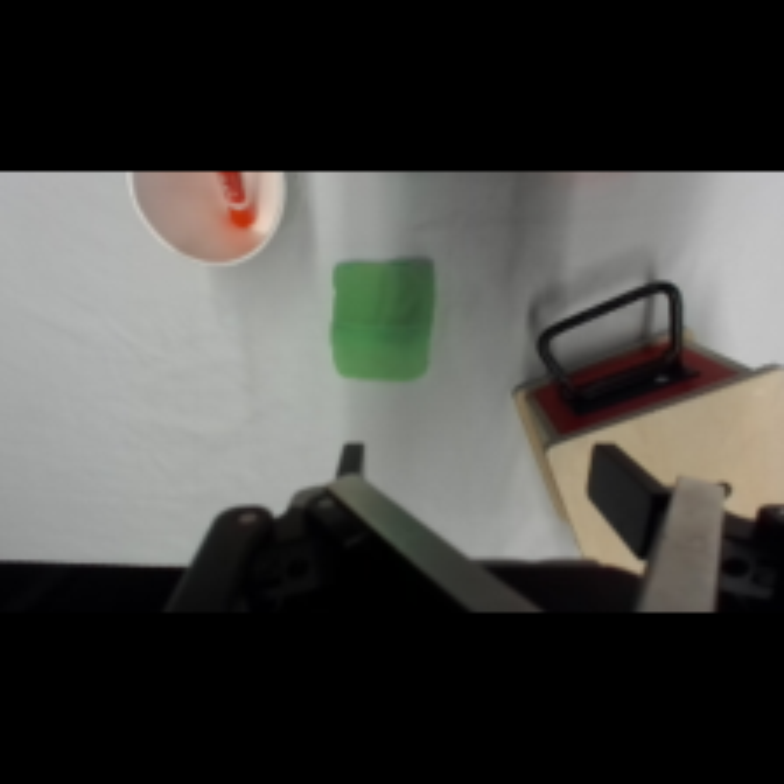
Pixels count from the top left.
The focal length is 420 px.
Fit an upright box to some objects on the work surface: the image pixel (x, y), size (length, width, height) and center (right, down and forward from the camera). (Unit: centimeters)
1. green cloth: [383, 323]; [9.4, 7.6, 4.5]; [-0.6, -5.5, 34.3] cm

